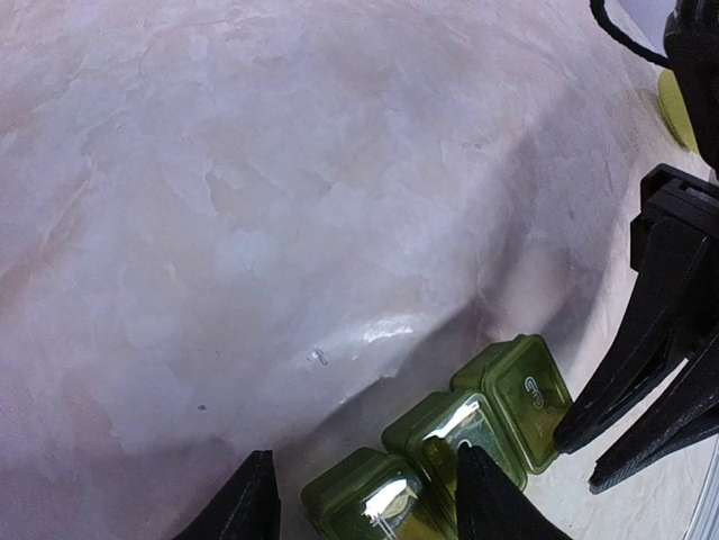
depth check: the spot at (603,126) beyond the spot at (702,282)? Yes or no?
yes
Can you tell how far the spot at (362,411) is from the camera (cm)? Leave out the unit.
11.4
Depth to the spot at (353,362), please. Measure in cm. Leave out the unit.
11.7
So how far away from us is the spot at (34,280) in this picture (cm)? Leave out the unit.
8.5
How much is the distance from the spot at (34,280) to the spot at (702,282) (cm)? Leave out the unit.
19.4
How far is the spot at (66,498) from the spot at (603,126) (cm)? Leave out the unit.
32.0
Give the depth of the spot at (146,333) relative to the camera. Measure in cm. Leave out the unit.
9.6
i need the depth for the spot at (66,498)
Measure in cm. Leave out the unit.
7.5
